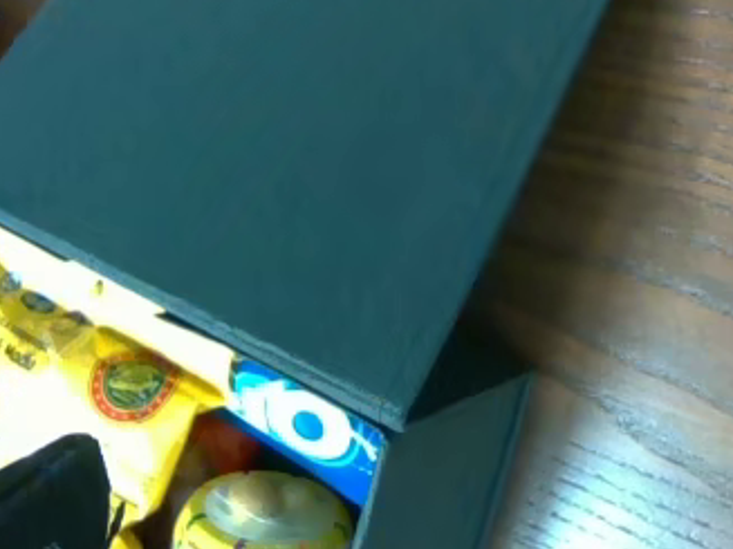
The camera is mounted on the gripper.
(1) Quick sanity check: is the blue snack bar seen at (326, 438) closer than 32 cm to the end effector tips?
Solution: Yes.
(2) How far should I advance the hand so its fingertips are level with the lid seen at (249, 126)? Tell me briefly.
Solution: Roughly 12.3 cm ahead of the tips.
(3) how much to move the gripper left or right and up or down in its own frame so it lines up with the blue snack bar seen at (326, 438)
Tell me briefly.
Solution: Move the gripper 3.7 cm left and 7.6 cm down.
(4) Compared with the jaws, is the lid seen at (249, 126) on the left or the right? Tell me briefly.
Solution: That's left.
